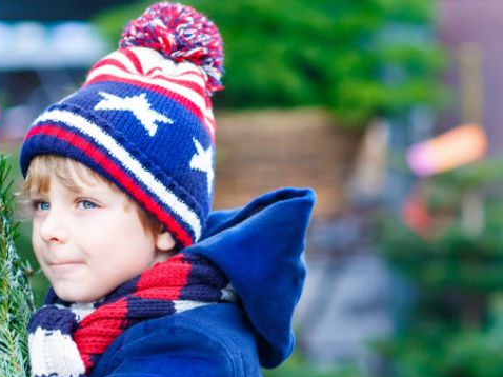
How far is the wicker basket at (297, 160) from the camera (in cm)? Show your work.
Endpoints: (216, 160), (354, 160)
Physical span: about 25.0 cm
Span in pixels = 354 - 216 = 138 px
Focal length: about 1910 px
Distance from the camera = focal length * physical span / span in pixels = 1910 * 25.0 / 138 = 346.0 cm
